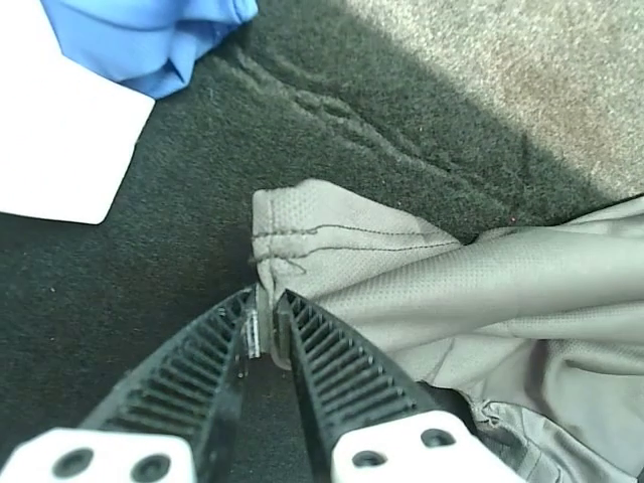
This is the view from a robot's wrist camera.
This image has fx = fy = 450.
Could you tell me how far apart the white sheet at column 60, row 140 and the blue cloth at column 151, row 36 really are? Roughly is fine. 5cm
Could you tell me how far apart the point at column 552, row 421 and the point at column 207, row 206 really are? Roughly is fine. 20cm
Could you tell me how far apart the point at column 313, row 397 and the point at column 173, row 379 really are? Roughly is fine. 3cm
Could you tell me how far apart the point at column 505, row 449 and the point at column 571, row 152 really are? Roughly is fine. 15cm
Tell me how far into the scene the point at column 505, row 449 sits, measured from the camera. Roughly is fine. 23cm
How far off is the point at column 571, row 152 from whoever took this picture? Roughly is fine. 21cm
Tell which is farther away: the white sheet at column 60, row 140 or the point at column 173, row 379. The white sheet at column 60, row 140
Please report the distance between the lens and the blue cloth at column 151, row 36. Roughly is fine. 13cm
